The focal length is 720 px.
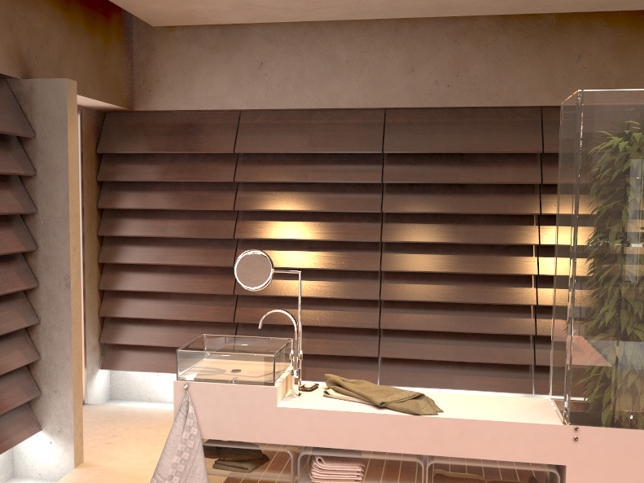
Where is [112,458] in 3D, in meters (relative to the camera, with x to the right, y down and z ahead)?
(-1.14, 1.18, 3.87)

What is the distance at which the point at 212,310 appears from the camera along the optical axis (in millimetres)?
4909

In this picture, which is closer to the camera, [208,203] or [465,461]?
[465,461]

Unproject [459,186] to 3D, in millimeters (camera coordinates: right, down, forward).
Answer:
(880, -353, 4650)

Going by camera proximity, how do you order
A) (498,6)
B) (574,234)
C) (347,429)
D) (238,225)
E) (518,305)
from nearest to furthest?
(574,234), (347,429), (498,6), (518,305), (238,225)

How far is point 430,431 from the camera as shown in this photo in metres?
2.72

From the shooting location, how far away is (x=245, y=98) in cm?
483

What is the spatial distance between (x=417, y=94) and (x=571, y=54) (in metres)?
0.96

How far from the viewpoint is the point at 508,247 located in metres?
4.62

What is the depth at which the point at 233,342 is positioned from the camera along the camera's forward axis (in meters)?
3.17

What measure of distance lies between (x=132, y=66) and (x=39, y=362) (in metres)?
2.20

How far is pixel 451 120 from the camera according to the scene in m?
4.66

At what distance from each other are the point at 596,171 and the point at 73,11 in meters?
3.05

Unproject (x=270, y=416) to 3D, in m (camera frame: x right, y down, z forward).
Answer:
(-0.20, 0.69, 2.81)

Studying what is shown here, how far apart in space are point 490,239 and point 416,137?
80 centimetres

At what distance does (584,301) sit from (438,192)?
6.98ft

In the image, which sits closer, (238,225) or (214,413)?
(214,413)

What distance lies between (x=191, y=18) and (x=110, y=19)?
57cm

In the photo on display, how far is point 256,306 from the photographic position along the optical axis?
488cm

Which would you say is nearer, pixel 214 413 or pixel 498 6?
pixel 214 413

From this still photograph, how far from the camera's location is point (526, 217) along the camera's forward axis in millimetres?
4593

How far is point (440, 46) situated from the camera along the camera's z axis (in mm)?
4604

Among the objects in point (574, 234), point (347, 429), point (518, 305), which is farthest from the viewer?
point (518, 305)
